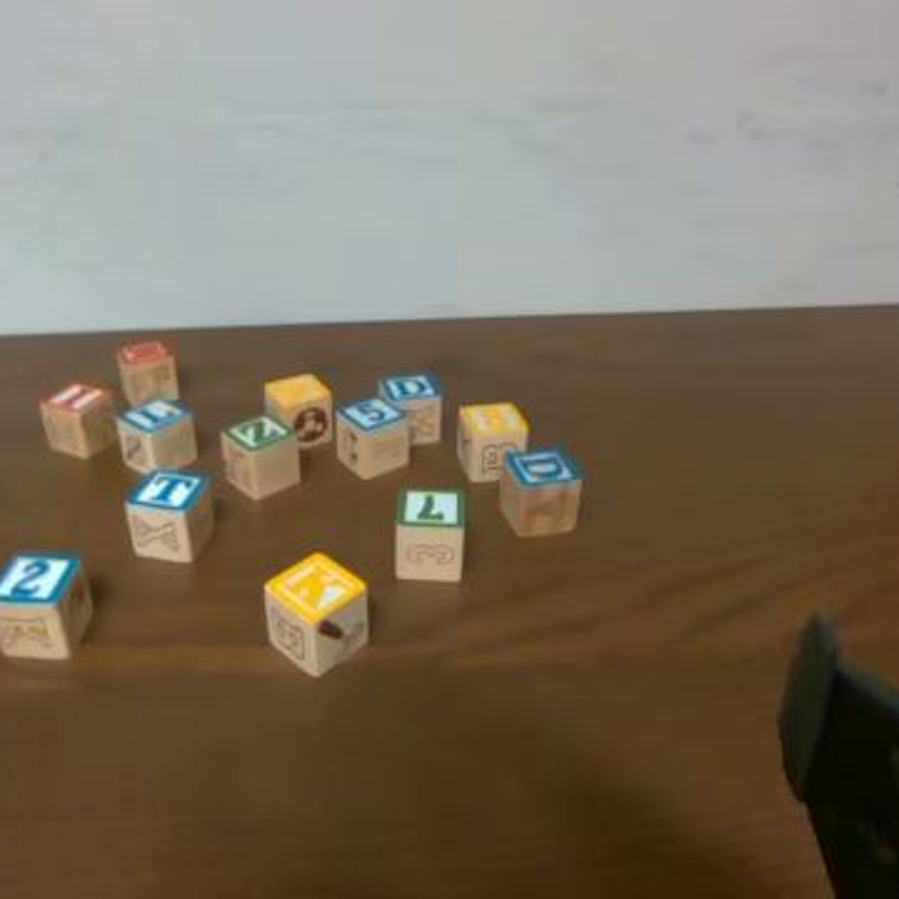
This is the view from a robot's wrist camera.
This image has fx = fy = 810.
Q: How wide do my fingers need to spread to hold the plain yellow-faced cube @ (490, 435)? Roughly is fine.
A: For the plain yellow-faced cube @ (490, 435), the width is 4cm.
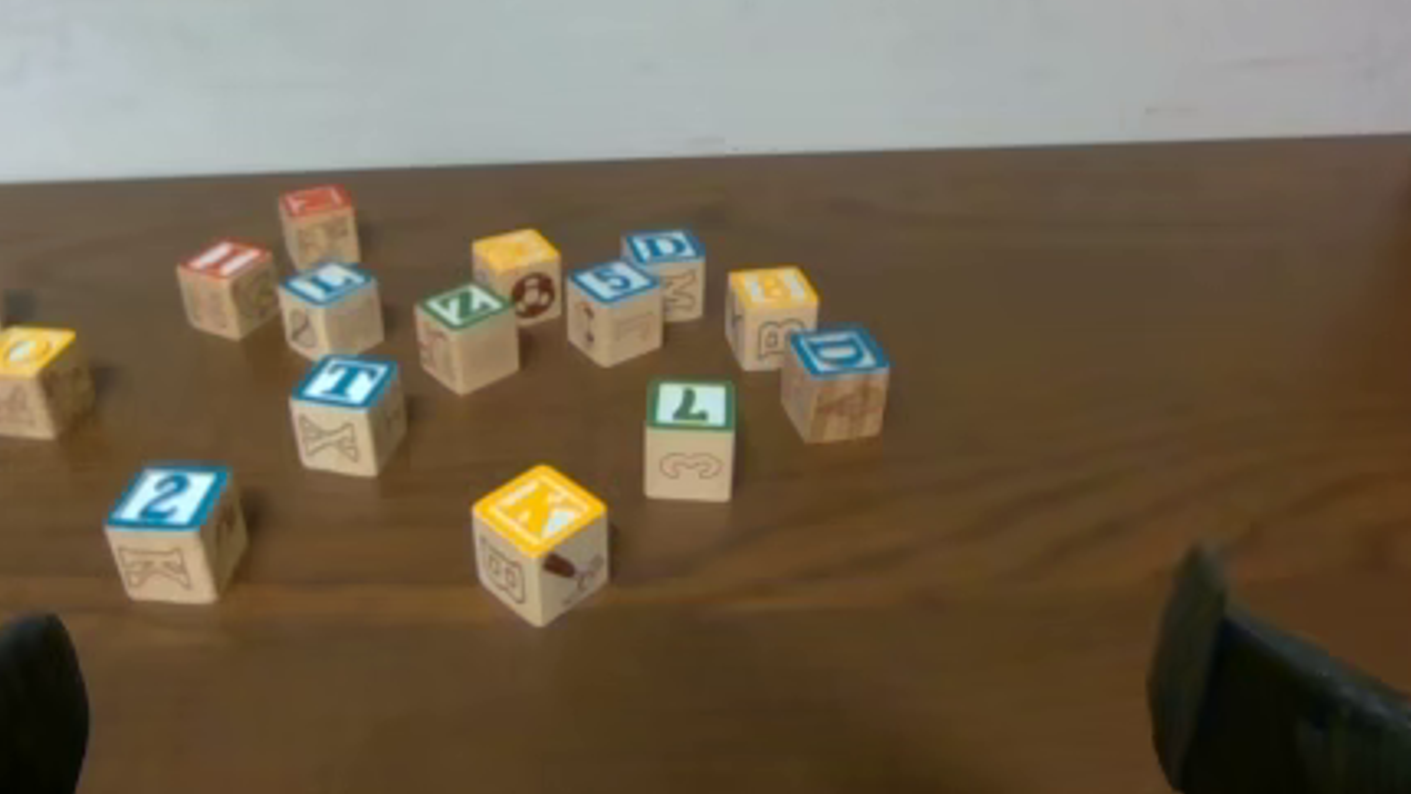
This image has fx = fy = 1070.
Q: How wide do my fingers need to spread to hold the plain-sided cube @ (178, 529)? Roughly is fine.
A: For the plain-sided cube @ (178, 529), the width is 4cm.
